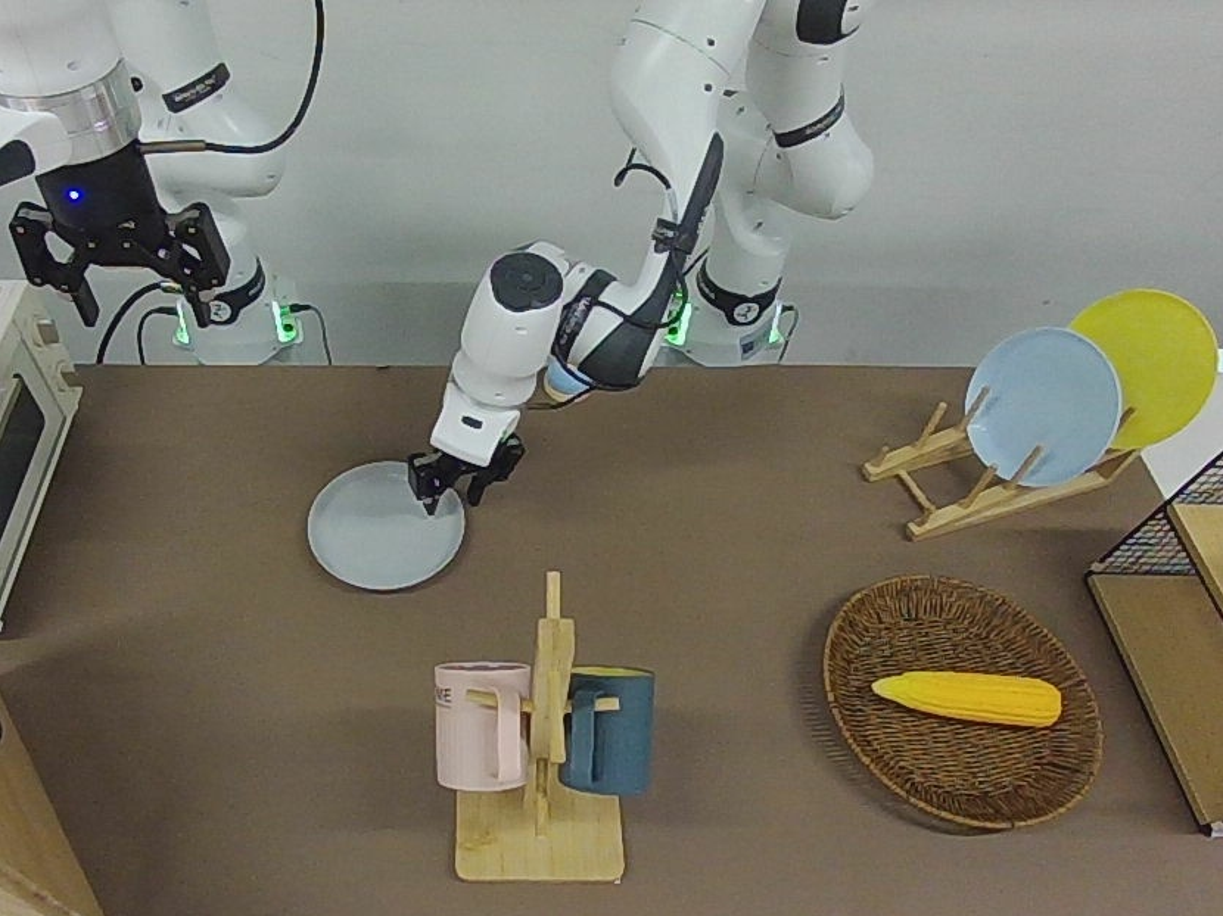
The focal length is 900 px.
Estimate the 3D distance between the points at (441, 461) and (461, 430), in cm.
10.7
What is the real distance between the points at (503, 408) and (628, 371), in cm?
13.1
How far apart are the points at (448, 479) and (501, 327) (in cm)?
24.5
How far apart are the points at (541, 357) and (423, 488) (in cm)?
23.8
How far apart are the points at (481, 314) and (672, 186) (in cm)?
22.2
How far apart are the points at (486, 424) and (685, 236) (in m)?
0.264
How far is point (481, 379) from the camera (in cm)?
88.8
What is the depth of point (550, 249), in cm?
91.0
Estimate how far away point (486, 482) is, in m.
1.082
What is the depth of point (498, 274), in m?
0.829
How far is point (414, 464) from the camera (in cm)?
100.6
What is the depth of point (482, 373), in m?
0.881
